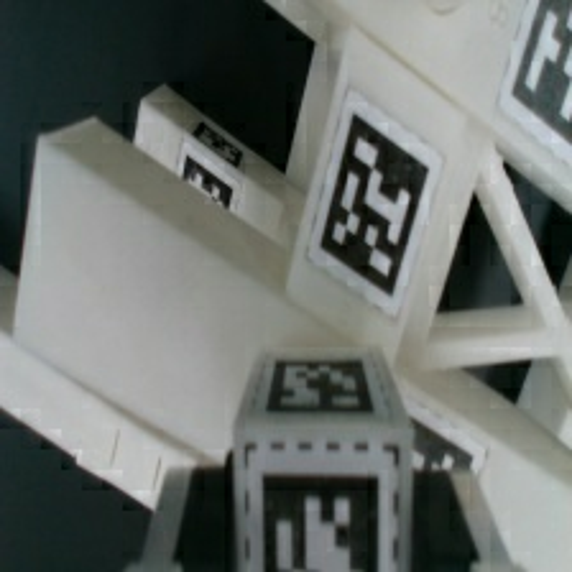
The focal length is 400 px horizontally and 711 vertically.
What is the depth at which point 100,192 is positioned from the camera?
9.2 centimetres

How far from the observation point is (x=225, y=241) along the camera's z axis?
105 mm

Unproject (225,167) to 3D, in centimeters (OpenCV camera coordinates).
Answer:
(-2.7, -2.8, 17.2)

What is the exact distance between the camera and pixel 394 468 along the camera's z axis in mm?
67

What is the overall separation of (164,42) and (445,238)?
134mm

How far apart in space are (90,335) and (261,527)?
65mm

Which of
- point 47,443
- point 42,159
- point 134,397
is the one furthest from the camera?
point 47,443

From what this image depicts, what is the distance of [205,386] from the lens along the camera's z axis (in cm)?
10.6

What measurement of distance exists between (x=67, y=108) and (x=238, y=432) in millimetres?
163

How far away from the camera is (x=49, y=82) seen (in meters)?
0.185

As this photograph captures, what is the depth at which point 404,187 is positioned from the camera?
0.337 feet

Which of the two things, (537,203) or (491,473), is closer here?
(491,473)

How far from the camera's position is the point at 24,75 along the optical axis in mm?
184

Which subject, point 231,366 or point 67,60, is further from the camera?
point 67,60

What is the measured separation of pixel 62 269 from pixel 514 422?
0.433 ft

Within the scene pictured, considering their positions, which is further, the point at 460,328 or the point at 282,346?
the point at 460,328

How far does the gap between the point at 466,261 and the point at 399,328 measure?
4.33 inches

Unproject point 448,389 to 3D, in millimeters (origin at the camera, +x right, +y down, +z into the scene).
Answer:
(48, 18, 122)

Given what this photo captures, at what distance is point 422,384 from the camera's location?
4.57 inches

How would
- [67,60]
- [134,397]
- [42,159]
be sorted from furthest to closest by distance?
[67,60], [134,397], [42,159]

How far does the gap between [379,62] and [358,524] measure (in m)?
0.062

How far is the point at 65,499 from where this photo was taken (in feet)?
0.721

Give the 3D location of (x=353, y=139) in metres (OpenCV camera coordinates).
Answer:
(0.016, -0.020, 0.101)
